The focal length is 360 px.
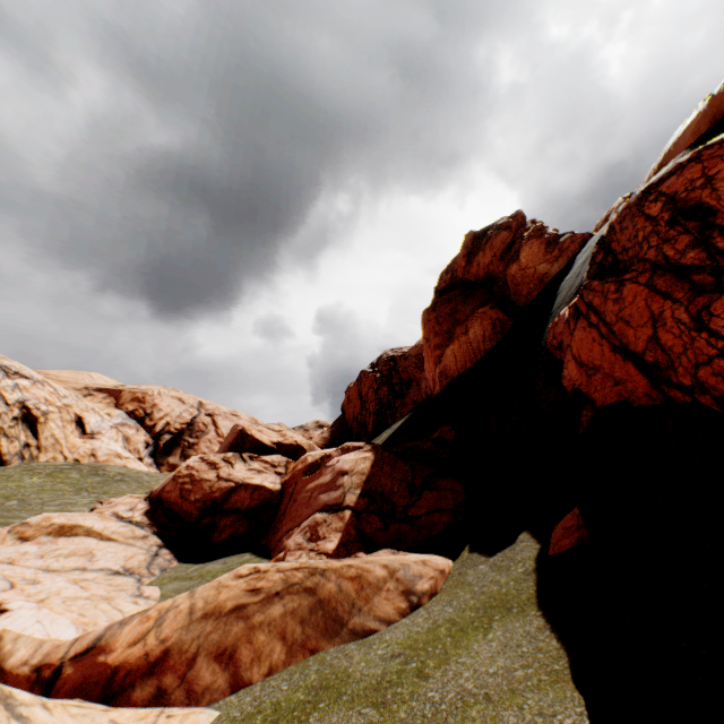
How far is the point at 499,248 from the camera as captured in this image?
2184 cm

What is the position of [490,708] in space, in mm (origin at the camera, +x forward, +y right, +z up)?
(4297, 1524, -4116)

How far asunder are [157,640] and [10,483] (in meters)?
28.4

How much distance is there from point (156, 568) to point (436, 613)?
1174cm

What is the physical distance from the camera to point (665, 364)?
6.59 metres

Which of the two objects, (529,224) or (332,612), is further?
(529,224)

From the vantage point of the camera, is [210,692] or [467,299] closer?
[210,692]

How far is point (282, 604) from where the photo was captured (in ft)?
22.5

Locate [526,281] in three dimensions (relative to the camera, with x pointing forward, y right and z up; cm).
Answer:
(1964, 893, 439)

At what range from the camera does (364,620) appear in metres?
6.69

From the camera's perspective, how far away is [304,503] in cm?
1397

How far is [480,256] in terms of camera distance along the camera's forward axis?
76.0ft

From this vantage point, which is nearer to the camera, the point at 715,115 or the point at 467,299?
the point at 715,115

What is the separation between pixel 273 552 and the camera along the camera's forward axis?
13344 millimetres

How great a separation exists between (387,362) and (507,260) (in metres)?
24.9

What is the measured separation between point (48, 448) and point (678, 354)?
1976 inches

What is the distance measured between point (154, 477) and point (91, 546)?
23.7m

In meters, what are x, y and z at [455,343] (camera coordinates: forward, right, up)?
(22.73, 5.86, 1.17)

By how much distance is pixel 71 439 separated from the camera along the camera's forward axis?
137 feet

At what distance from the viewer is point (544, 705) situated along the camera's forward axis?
4152 millimetres

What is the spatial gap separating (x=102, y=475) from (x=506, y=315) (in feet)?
113

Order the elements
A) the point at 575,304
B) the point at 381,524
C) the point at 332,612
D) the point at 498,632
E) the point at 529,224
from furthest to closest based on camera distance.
1. the point at 529,224
2. the point at 381,524
3. the point at 575,304
4. the point at 332,612
5. the point at 498,632

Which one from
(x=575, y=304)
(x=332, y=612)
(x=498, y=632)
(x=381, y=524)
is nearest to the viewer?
(x=498, y=632)
